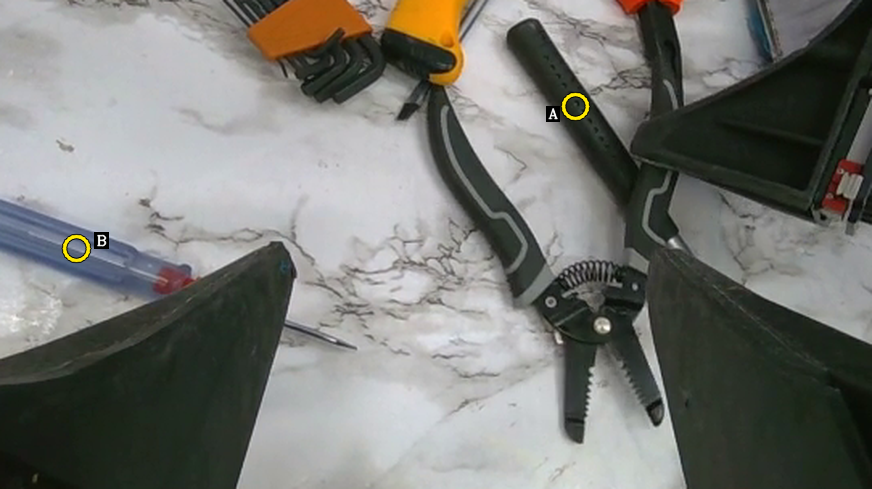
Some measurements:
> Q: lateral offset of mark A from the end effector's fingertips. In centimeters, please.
right 4.3 cm
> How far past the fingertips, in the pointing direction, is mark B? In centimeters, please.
3.4 cm
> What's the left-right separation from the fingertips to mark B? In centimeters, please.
left 13.2 cm
